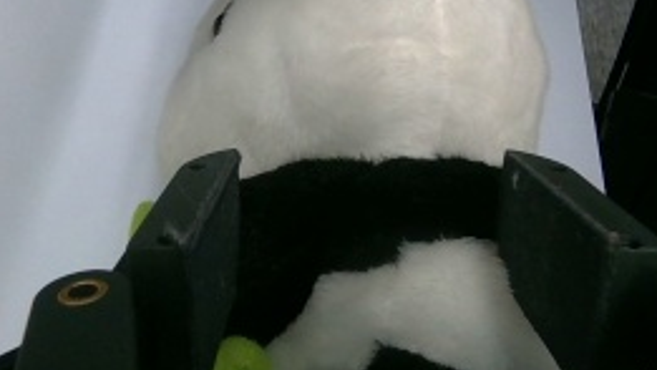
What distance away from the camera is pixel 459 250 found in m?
0.10

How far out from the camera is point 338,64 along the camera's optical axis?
0.13 meters

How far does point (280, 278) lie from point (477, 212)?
43mm

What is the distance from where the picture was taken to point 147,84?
273mm

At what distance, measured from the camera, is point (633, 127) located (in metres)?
0.44

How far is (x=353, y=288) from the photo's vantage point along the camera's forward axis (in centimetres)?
11.7

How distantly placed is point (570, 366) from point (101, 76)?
0.854 ft

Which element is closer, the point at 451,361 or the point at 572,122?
the point at 451,361

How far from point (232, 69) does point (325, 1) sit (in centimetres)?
3.0

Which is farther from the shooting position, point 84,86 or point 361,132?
point 84,86

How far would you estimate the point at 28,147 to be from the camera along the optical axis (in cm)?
26.4

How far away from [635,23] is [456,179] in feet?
1.31

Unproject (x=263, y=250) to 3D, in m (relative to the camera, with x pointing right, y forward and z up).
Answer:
(-0.014, 0.119, -0.014)

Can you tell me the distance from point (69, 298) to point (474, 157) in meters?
0.09

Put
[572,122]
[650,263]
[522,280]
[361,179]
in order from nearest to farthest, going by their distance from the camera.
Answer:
[650,263] → [522,280] → [361,179] → [572,122]

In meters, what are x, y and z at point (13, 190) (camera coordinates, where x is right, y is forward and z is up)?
(-0.149, 0.257, -0.002)

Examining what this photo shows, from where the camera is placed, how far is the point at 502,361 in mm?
105

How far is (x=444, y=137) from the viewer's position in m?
0.13

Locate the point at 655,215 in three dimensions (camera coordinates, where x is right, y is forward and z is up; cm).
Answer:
(21.1, 35.4, -1.9)

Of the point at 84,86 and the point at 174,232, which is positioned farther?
the point at 84,86

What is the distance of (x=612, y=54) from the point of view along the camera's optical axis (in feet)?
3.45

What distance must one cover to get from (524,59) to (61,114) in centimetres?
22.5

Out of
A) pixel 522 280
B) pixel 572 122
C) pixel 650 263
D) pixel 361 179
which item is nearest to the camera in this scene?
pixel 650 263
